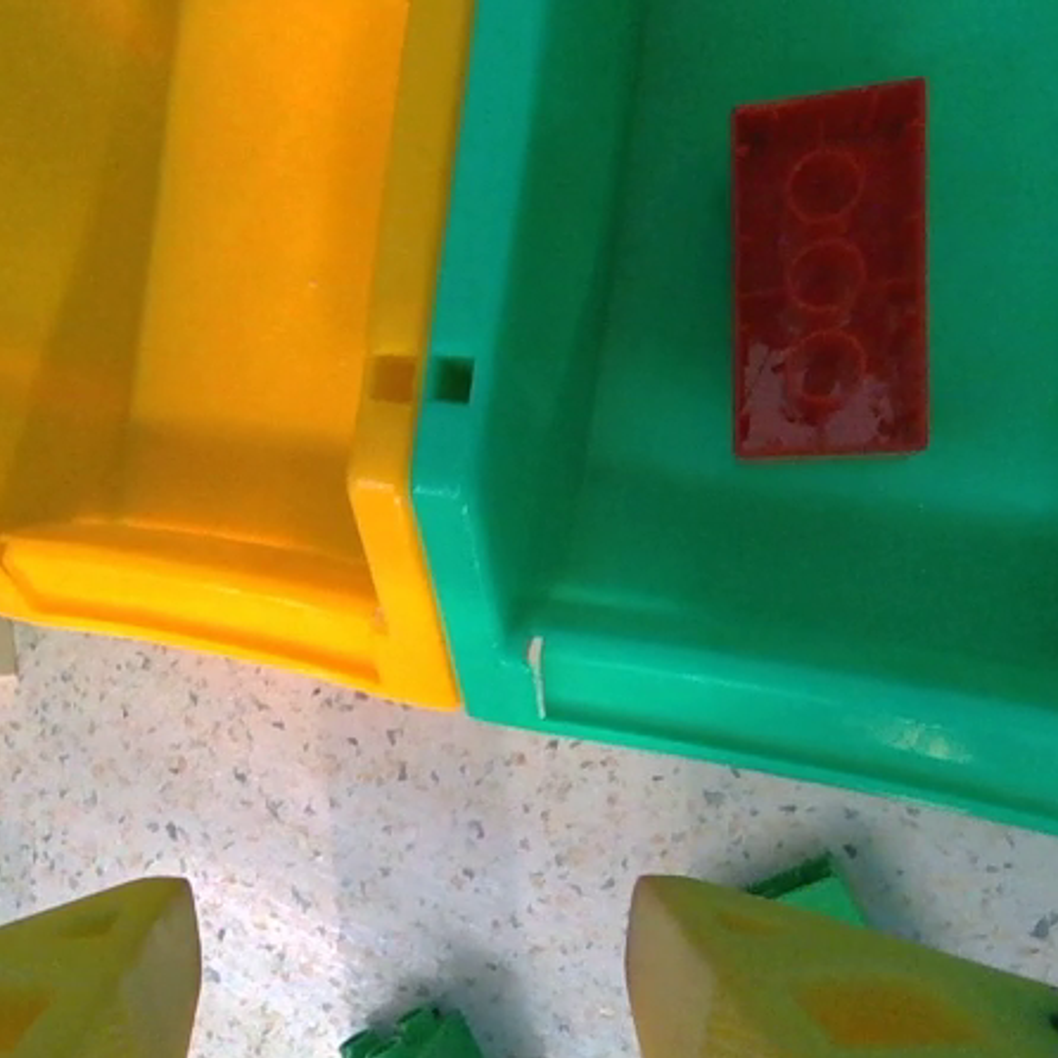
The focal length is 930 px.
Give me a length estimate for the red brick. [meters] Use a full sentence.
Judging from the image, the red brick is about 0.06 m long.

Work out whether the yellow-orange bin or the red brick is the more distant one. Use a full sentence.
Of the yellow-orange bin and the red brick, the one with the larger depth is the yellow-orange bin.

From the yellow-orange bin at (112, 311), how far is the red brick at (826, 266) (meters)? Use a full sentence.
The red brick lies at a distance from the yellow-orange bin of about 0.16 m.

